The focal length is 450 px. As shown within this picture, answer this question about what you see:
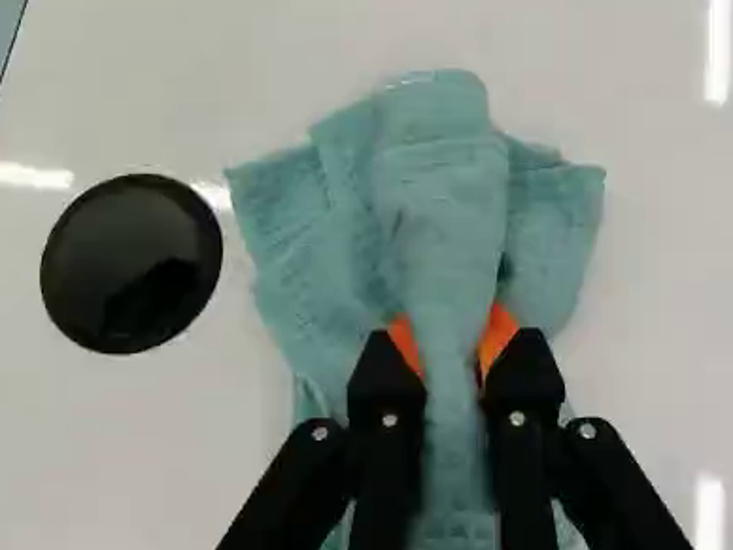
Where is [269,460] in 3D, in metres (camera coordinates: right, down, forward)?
(-0.042, 0.083, 0.223)

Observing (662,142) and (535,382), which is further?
(662,142)

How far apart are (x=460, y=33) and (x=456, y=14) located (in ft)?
0.040

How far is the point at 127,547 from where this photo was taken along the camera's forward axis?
0.230 meters

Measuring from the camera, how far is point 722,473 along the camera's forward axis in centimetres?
18.5

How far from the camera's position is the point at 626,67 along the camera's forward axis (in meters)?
0.214

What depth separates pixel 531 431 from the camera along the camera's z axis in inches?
4.68

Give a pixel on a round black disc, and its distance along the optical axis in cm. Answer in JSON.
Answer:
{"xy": [131, 263], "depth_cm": 24.6}

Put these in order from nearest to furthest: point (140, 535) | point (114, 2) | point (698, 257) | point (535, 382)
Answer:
1. point (535, 382)
2. point (698, 257)
3. point (140, 535)
4. point (114, 2)

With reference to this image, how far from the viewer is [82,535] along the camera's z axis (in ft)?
0.769

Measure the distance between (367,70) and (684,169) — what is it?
17.5cm

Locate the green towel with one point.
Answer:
(443, 193)

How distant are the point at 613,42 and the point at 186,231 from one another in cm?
24.6

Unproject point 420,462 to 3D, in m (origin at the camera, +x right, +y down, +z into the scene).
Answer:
(0.015, 0.050, 0.125)

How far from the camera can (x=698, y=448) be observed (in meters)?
0.188

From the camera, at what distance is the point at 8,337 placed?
254mm

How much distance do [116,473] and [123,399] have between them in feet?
0.106

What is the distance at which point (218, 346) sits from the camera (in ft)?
0.770

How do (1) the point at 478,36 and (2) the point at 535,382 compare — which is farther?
(1) the point at 478,36
